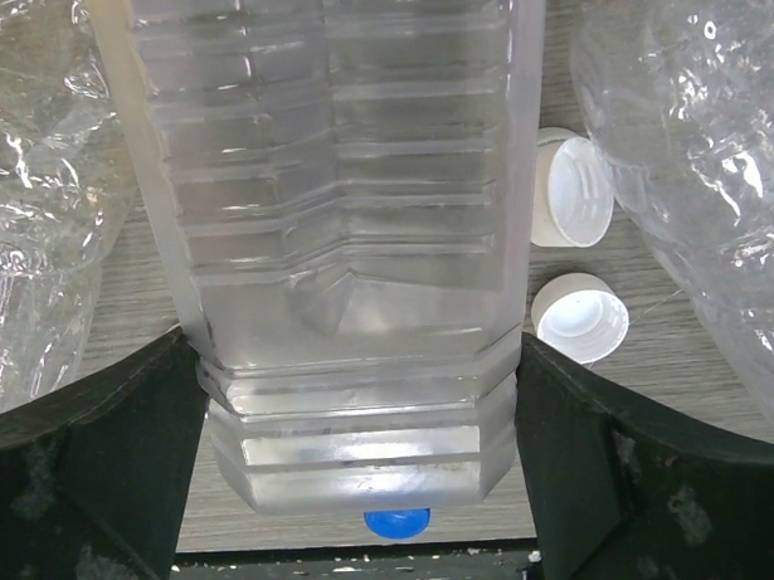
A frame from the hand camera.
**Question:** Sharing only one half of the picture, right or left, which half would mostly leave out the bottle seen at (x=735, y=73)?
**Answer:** Left.

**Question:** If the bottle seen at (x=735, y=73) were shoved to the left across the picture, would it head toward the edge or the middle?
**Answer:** The middle.

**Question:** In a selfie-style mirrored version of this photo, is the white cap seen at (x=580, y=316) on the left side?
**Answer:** Yes.

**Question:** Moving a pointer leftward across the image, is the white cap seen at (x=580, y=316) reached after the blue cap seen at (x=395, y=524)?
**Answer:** No.

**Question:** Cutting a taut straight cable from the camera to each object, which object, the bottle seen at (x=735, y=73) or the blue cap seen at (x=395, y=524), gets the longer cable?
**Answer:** The blue cap.

